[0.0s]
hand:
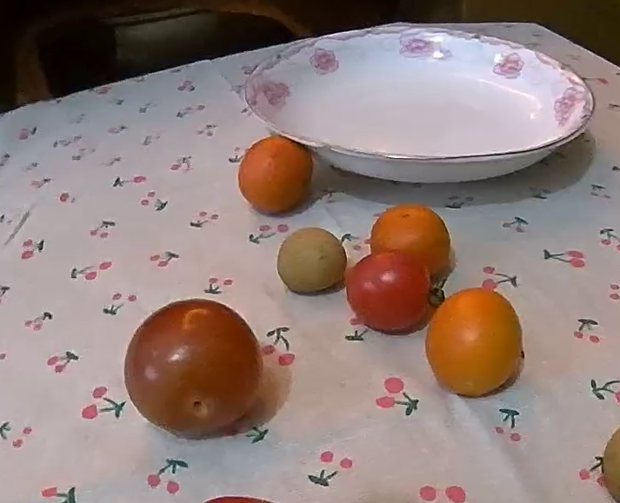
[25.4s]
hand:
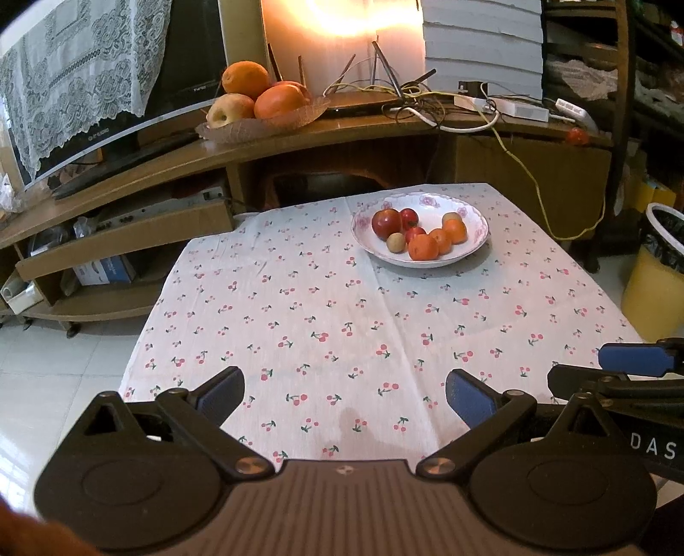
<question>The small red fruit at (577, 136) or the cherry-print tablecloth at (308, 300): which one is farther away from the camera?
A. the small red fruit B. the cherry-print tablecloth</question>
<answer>A</answer>
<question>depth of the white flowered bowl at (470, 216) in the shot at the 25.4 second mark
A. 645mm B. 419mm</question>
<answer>B</answer>
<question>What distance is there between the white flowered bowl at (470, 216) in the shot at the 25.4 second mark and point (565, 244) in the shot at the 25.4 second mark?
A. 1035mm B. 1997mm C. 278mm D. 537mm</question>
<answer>D</answer>
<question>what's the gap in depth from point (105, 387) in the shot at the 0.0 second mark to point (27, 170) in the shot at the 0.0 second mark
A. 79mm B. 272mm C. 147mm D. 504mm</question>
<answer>C</answer>
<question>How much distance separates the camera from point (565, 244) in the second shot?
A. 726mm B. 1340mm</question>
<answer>A</answer>
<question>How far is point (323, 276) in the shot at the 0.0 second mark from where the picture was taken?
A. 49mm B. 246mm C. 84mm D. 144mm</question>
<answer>B</answer>
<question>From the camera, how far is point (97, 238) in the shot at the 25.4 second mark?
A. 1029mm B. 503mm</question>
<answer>B</answer>
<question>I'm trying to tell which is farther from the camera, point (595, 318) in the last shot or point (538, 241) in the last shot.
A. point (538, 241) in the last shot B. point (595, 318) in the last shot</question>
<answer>A</answer>
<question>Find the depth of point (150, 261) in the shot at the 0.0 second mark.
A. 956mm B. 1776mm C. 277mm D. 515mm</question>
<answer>C</answer>
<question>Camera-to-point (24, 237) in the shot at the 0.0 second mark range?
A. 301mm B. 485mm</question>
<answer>A</answer>
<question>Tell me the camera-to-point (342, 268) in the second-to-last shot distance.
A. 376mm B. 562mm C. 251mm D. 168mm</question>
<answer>C</answer>
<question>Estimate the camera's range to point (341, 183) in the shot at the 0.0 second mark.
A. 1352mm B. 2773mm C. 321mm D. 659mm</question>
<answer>C</answer>
